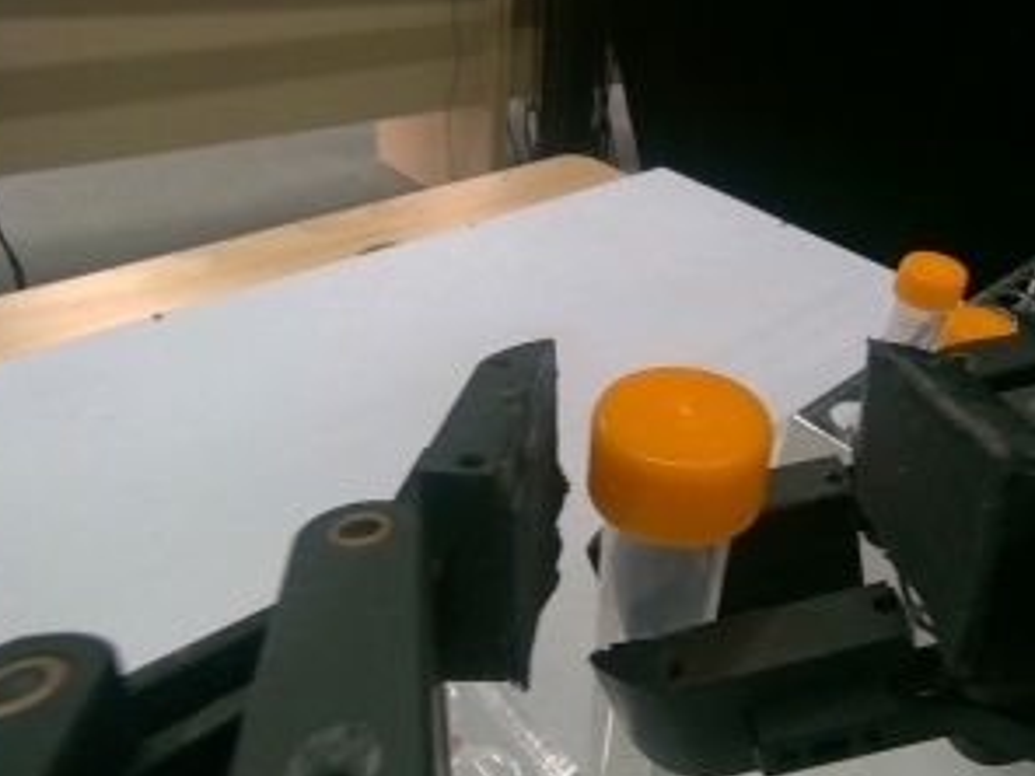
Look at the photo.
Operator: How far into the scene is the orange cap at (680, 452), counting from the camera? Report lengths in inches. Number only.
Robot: 3
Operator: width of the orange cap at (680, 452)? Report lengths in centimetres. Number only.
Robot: 2
